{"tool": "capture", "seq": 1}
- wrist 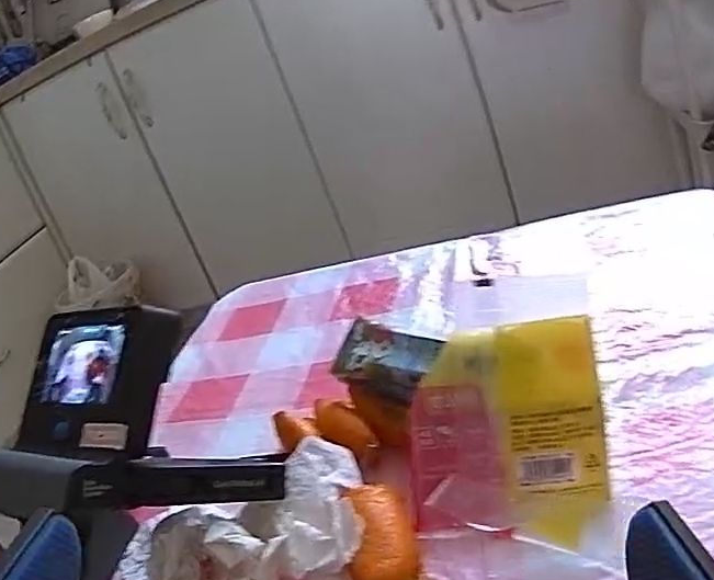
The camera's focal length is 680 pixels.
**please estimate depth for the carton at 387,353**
About 0.400 meters.

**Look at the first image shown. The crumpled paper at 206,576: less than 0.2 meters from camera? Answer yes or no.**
No.

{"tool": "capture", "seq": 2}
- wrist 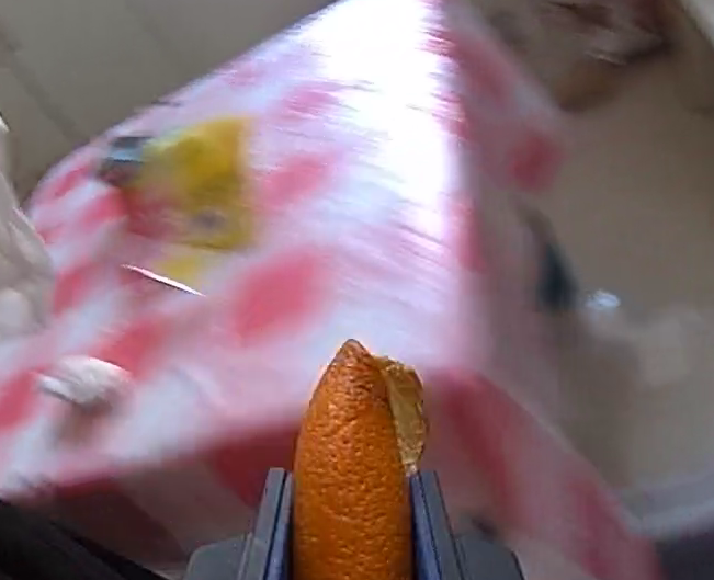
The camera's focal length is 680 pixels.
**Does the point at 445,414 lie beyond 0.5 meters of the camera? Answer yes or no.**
No.

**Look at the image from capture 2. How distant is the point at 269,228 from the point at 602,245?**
About 0.581 meters.

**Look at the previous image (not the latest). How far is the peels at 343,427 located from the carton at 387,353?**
About 0.052 meters.

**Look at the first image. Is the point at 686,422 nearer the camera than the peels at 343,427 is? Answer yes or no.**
Yes.

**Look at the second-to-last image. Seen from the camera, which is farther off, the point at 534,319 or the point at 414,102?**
The point at 414,102.

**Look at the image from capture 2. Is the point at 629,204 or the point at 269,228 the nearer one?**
The point at 269,228.

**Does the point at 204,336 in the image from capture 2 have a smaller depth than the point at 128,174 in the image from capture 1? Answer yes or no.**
Yes.

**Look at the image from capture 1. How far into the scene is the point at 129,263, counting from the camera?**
About 1.633 meters.

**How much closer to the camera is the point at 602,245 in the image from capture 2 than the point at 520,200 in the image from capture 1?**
0.476 meters.

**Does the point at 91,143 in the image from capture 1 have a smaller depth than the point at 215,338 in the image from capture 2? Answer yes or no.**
No.

